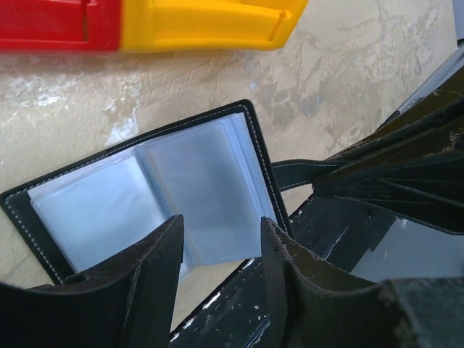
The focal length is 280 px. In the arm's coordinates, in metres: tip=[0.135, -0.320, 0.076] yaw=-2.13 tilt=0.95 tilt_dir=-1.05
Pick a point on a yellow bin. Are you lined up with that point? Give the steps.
Yellow bin: at (158, 25)
Spot straight below the gripper: (185, 211)
Gap right in the image: about -0.027 m
Gap up in the image: about 0.102 m
Image right, in the arm's axes = (cos(yaw), sin(yaw)) = (cos(-2.13), sin(-2.13)) = (-0.531, -0.848)
Image up, in the arm's axes = (-sin(yaw), cos(yaw)) = (0.848, -0.531)
Move = gap right * image right + gap up * image up = -0.027 * (-0.531, -0.848) + 0.102 * (0.848, -0.531) = (0.101, -0.031) m
New position = tip + move = (0.135, -0.320) + (0.101, -0.031) = (0.236, -0.351) m
Distance to move = sqrt(0.101^2 + (-0.031)^2) = 0.106 m
Lined up (within 0.02 m)? 0.106 >= 0.02, so no
